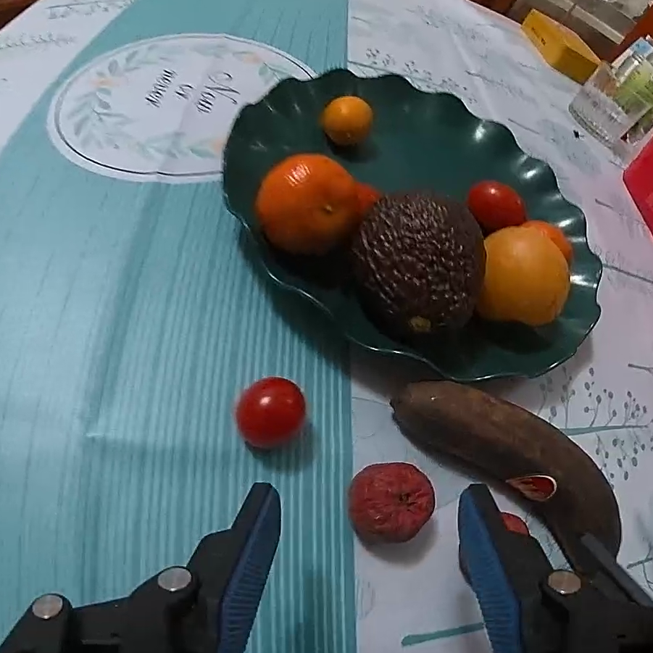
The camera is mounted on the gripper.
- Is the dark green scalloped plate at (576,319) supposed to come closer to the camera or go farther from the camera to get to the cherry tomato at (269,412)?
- Closer.
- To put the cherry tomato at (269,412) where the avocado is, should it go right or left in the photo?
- Right.
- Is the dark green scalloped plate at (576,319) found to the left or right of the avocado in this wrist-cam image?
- Right.
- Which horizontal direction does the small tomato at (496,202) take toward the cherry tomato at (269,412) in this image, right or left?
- Left.
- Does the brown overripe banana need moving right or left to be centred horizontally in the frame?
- Left.
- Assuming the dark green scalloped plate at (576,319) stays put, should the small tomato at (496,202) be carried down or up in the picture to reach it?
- Down.
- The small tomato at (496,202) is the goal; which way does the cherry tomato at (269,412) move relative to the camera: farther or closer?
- Farther.
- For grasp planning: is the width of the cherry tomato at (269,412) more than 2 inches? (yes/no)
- No.
